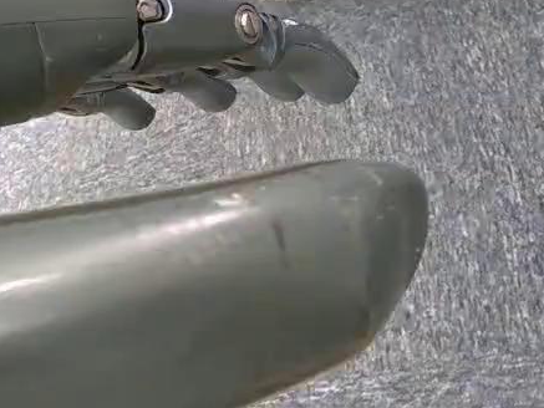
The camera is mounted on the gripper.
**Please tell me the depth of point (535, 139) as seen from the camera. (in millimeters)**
774 millimeters or so.

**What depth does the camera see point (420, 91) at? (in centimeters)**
About 88.7 centimeters from the camera.

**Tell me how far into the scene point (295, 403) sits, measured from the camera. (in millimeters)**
Its depth is about 764 millimeters.

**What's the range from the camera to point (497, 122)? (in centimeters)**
I'd estimate 81.0 centimeters.

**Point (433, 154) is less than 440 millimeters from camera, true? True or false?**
False

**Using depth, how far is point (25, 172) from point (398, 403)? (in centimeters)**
They're about 104.2 centimeters apart.

